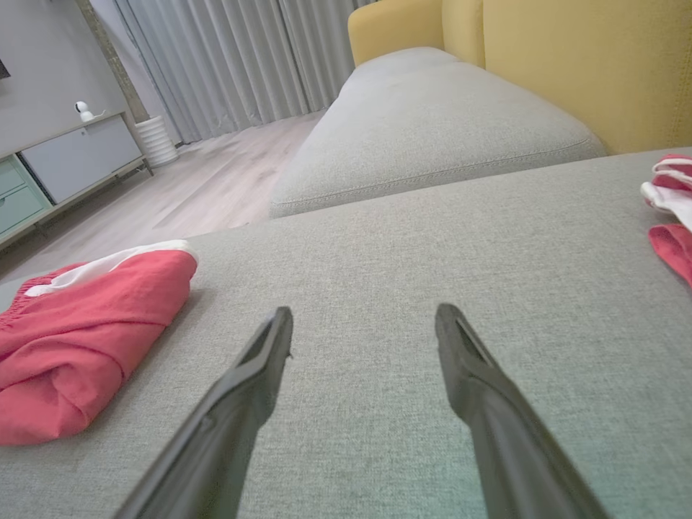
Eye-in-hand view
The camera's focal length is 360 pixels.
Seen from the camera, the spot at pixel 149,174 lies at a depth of 2.93m.
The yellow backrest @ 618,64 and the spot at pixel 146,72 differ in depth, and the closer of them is the yellow backrest @ 618,64.
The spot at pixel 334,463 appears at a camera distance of 0.15m.
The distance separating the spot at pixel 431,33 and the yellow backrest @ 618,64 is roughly 2.20m.
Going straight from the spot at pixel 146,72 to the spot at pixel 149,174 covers 1.23m.
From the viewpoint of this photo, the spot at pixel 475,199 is 0.33m away.
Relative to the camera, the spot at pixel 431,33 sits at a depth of 2.35m.
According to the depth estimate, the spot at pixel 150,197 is 2.29m from the camera.
